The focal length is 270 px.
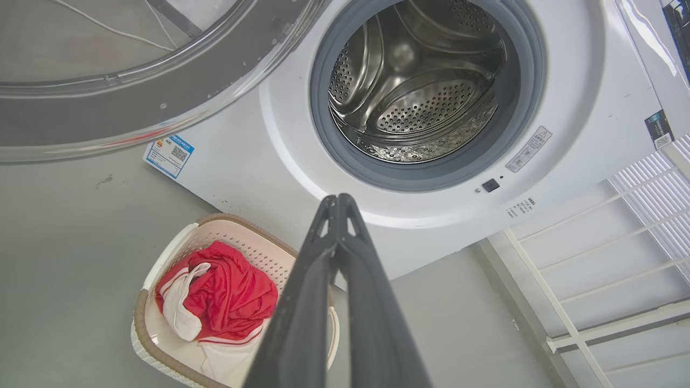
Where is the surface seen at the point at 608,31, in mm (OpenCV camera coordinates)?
(327, -194, 304)

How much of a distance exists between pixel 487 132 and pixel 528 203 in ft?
0.50

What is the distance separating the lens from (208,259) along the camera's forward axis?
465 millimetres

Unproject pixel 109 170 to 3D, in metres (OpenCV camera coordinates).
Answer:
(-0.465, -0.036, 0.512)

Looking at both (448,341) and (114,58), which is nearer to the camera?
(114,58)

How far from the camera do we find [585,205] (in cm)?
150.9

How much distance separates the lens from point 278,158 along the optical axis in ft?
1.57

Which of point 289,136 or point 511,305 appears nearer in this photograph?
point 289,136

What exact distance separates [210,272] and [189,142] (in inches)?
9.53

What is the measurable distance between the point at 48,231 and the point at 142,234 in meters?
0.13

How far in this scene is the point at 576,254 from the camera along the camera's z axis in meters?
1.53

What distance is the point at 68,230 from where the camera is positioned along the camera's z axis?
16.49 inches

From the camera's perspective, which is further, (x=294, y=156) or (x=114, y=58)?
(x=294, y=156)

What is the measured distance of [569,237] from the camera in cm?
156.6

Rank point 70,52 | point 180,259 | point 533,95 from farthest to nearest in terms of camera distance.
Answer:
1. point 180,259
2. point 533,95
3. point 70,52

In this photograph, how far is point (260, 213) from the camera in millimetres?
577

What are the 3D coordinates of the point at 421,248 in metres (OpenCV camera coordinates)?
(0.168, 0.131, 0.574)

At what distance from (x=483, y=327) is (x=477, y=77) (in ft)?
3.67

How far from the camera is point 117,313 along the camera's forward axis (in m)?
0.41

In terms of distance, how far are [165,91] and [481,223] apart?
0.53 m

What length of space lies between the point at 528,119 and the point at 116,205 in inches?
28.75

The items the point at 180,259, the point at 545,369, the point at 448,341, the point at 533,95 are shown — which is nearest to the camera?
the point at 533,95

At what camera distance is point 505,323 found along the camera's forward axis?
1392 millimetres
